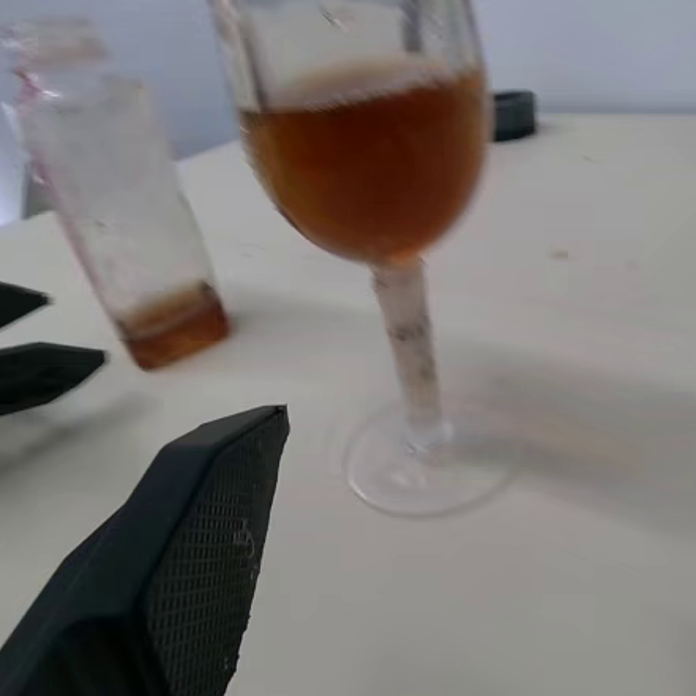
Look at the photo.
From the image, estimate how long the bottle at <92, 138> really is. Estimated 16.1 centimeters.
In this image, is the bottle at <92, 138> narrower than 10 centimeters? yes
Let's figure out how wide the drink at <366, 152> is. I'd put it at 6.0 centimeters.
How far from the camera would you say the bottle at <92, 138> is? 27.7 centimeters, roughly.
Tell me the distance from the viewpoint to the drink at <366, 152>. That's 15.0 centimeters.
